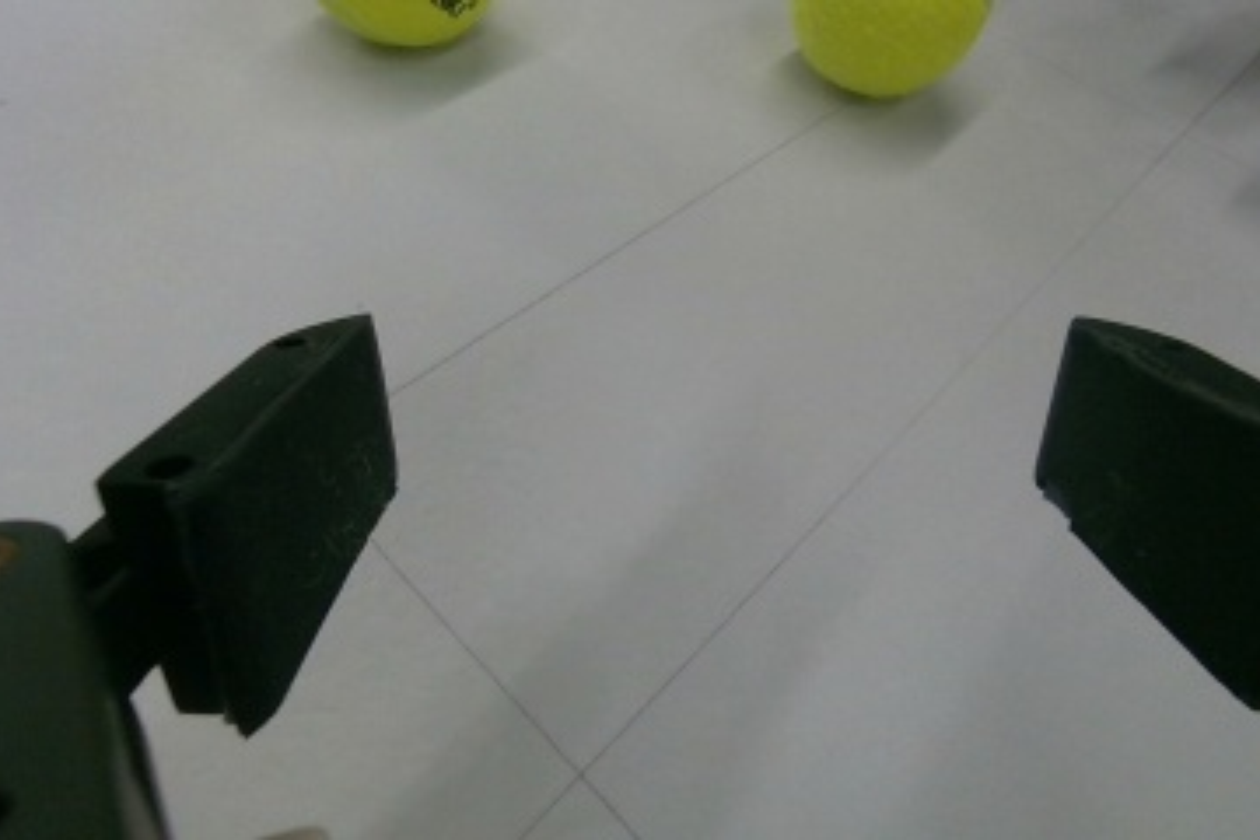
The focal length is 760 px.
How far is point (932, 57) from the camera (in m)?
0.24
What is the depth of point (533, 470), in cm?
17.2
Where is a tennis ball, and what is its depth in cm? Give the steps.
Pixel: (883, 43)
Edges: (803, 49), (967, 49)
Size in the image = 967 - 803 = 164 px
Real size ≈ 5.2 cm
Distance = focal length · real size / size in the image = 760 · 5.2 / 164 = 24.1 cm
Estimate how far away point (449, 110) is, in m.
0.24
